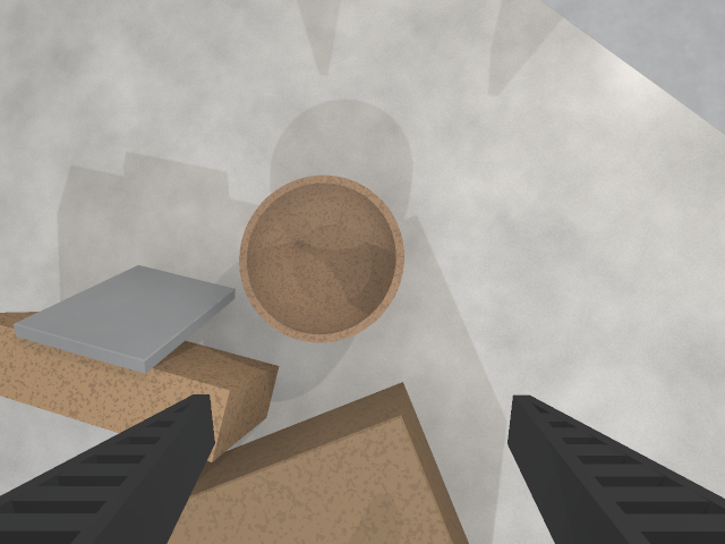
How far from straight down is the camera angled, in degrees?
8

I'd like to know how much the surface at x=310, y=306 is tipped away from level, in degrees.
48

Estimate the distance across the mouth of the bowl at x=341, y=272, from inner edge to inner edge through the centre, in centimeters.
7

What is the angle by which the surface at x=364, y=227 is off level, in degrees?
49

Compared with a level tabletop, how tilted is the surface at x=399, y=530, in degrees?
0

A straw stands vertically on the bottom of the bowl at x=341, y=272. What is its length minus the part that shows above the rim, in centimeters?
3

